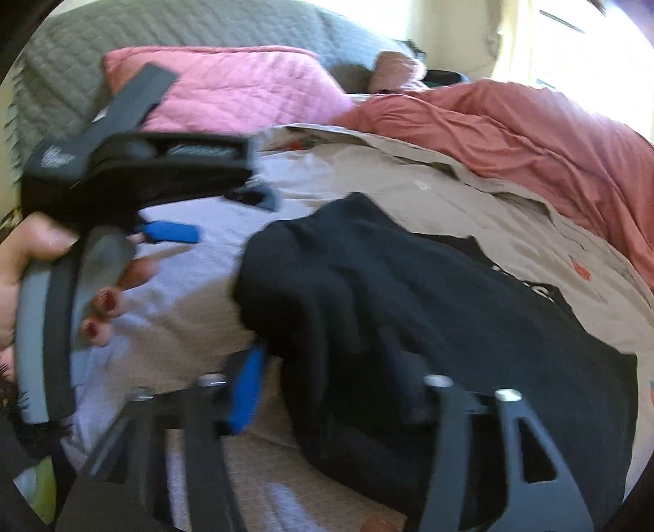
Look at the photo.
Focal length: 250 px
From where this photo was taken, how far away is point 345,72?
83.8 centimeters.
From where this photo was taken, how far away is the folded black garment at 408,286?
16.8 centimeters.
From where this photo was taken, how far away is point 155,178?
8.8 centimeters.
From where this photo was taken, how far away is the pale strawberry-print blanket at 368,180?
37.7 centimeters.
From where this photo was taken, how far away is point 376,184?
36.8 centimeters.
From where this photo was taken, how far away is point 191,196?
11.8 centimeters.
